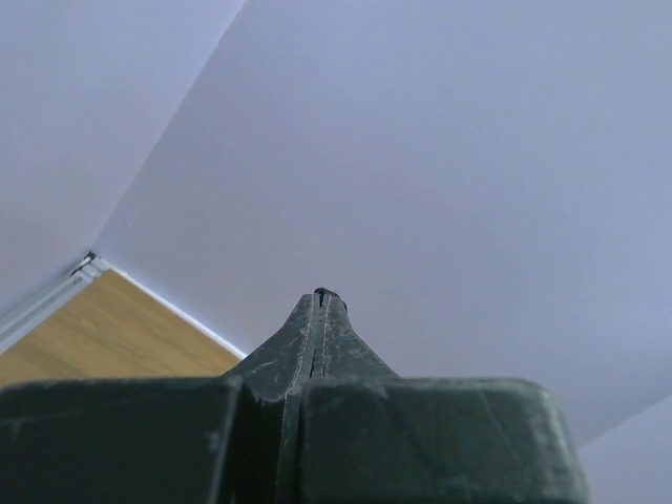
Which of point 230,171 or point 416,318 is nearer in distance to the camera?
point 230,171

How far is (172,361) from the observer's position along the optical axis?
79.8 cm

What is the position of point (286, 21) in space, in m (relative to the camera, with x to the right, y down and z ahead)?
(-0.083, -0.374, 0.645)

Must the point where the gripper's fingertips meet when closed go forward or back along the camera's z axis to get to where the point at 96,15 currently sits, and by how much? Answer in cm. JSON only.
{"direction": "forward", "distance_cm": 21.0}

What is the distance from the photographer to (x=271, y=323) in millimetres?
924

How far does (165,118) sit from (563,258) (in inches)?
30.60

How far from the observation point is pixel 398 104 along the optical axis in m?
0.688

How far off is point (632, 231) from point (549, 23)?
0.401m

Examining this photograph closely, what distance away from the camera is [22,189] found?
45.9 cm

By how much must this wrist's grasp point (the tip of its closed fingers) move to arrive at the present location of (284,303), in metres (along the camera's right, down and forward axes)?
(-0.114, 0.084, 0.747)

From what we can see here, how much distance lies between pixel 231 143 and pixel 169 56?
8.21 inches

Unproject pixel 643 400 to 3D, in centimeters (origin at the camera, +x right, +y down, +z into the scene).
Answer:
(69.5, 32.6, 92.8)

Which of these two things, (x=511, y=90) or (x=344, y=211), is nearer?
(x=511, y=90)

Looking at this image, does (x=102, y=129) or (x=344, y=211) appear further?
(x=344, y=211)

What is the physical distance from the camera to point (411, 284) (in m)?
0.846

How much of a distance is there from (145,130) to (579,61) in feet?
2.289

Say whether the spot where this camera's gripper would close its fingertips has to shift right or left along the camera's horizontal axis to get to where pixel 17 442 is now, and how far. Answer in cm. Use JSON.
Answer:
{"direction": "left", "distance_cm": 1.9}

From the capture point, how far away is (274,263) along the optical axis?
852 mm

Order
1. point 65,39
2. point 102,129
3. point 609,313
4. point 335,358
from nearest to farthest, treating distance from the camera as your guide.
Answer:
point 335,358 → point 65,39 → point 102,129 → point 609,313

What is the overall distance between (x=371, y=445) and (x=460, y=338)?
36.21 inches

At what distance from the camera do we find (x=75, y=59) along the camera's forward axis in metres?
0.375

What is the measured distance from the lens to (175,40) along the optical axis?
0.530 m

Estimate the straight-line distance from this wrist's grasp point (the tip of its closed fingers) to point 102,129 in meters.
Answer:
0.516

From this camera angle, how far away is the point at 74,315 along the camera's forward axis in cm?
72.3

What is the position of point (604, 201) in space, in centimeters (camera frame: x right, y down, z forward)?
(47.5, -10.2, 72.9)

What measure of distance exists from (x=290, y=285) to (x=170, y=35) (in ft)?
1.668

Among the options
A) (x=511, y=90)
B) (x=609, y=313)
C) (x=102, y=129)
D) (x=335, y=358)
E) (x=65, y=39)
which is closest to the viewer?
(x=335, y=358)
